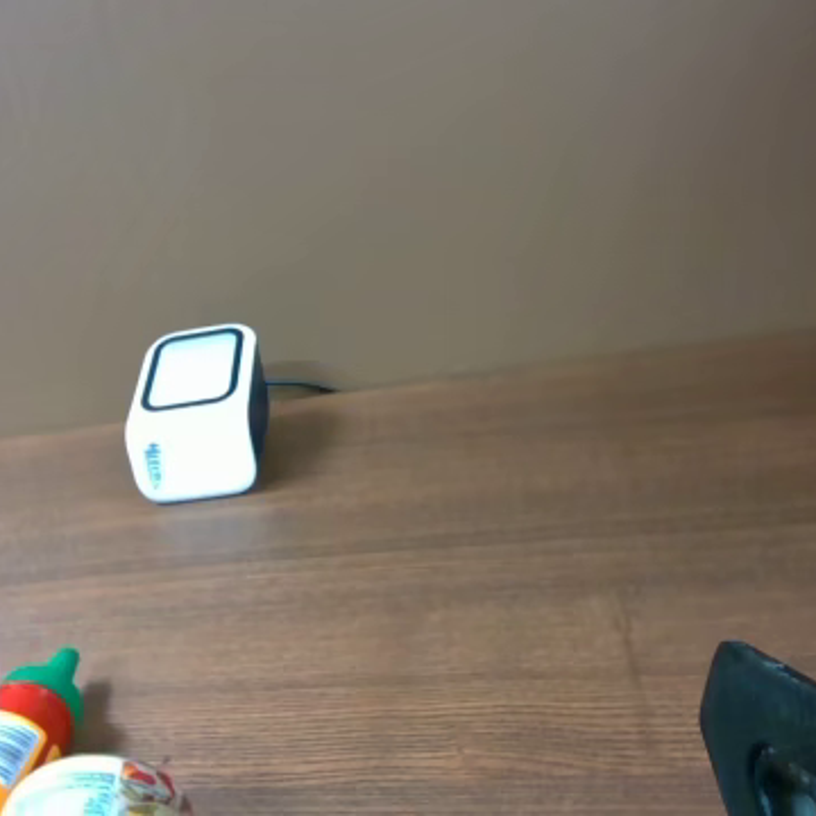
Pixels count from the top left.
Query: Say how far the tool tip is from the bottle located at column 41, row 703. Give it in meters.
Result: 0.270 m away.
